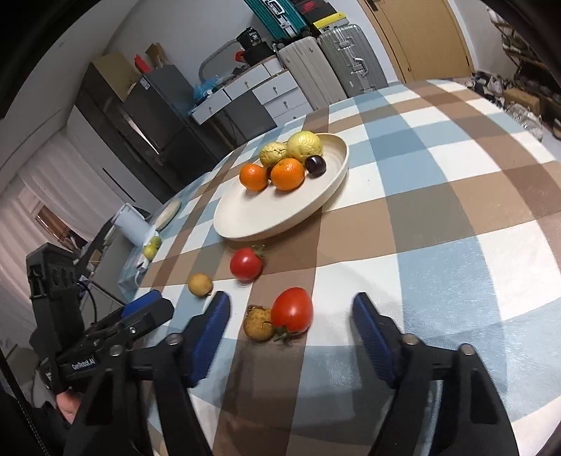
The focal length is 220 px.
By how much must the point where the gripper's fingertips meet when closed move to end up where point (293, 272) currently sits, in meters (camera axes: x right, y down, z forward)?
(0.001, -0.011, 0.057)

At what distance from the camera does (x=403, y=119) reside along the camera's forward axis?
25.4 cm

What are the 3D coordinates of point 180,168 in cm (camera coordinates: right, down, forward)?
(-125.3, -84.5, 212.2)

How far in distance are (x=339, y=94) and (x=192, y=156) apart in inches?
61.25

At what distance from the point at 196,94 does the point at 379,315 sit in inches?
91.77

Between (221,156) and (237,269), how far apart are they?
2164 millimetres

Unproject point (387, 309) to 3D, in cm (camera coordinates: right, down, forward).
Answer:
(6.2, 4.2, 12.4)

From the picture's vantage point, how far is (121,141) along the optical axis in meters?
1.896

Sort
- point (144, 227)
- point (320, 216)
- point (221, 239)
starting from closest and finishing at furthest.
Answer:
point (320, 216)
point (221, 239)
point (144, 227)

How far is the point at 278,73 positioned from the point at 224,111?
3.029ft

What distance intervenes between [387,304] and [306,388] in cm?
7.6

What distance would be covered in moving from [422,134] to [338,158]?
0.119m

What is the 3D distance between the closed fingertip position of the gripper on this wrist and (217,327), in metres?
0.050

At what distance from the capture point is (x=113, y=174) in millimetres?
2313

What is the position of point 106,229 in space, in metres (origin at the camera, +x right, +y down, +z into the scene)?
(-1.725, -0.127, 1.462)

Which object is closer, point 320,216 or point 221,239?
point 320,216

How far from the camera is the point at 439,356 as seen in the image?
0.061m

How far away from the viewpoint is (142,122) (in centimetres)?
162.7

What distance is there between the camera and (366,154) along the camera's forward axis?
24.1 centimetres

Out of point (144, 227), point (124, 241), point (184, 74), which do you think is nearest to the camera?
point (144, 227)

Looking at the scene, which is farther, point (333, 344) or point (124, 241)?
point (124, 241)

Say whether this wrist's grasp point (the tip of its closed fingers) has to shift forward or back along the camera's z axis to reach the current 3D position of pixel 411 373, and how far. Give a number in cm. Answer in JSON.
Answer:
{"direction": "back", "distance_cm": 7.5}

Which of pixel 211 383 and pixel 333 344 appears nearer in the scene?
pixel 333 344

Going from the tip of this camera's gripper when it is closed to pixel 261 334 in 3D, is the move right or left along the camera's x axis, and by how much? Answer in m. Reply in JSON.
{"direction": "left", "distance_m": 0.022}

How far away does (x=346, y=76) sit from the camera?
1207 millimetres

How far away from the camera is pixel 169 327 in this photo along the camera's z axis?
0.231m

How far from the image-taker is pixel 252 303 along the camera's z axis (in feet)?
0.615
